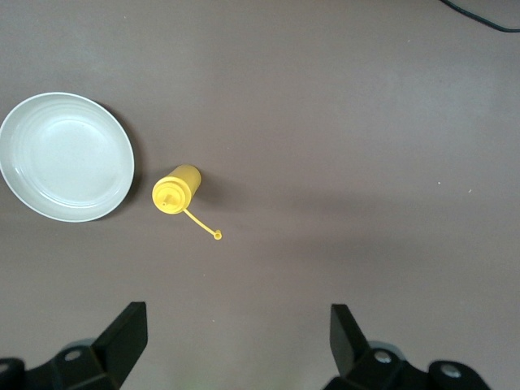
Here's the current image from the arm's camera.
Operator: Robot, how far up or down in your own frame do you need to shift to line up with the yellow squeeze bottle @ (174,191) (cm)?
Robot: up by 4.1
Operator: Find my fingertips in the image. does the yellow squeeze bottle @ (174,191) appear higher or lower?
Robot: Higher
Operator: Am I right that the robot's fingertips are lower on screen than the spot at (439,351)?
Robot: No
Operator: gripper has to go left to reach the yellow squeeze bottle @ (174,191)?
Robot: Yes
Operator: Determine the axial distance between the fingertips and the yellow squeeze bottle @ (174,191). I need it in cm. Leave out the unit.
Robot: 22.0
